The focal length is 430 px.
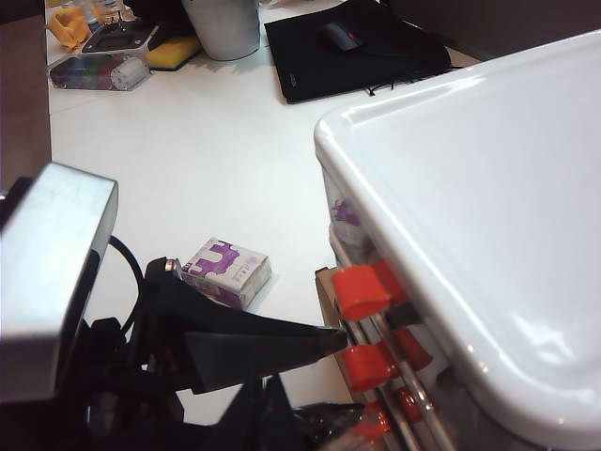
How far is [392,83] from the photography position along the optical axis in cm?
71.5

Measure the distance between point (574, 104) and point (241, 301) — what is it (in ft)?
1.042

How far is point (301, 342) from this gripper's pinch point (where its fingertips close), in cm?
9.1

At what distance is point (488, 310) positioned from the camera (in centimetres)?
10.3

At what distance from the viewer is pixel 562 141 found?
14.6 centimetres

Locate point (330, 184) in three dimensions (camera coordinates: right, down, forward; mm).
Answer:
(10, -16, 178)

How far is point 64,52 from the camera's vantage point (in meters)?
1.065

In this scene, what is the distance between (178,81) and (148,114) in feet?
0.417

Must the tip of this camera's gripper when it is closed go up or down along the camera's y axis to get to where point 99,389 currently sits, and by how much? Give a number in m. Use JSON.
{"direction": "down", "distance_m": 0.026}

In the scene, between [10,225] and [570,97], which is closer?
[10,225]

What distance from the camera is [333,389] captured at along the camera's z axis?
346 mm

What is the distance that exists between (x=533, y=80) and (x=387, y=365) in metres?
0.128

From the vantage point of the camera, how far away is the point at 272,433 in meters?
0.079

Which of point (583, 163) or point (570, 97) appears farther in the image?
point (570, 97)

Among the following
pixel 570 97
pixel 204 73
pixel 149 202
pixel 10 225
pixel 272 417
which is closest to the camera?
pixel 272 417

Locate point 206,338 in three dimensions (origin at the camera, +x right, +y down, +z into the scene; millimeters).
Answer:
(-43, 49, 182)

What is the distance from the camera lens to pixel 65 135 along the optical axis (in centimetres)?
74.8

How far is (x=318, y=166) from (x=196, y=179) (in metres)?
0.171

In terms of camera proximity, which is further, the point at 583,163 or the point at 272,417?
the point at 583,163

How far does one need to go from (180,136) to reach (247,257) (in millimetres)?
349

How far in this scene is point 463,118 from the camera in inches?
6.39

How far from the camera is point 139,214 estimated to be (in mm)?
553

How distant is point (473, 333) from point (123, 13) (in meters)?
1.208

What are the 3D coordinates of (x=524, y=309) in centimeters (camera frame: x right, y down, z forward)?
(5.2, 2.0, 10.2)

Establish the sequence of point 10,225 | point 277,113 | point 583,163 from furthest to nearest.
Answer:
point 277,113 → point 583,163 → point 10,225

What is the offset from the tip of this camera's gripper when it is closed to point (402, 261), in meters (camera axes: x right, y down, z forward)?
(0.036, -0.027, 0.024)

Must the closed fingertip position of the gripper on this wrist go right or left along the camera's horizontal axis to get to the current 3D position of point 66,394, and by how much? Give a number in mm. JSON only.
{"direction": "left", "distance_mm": 79}
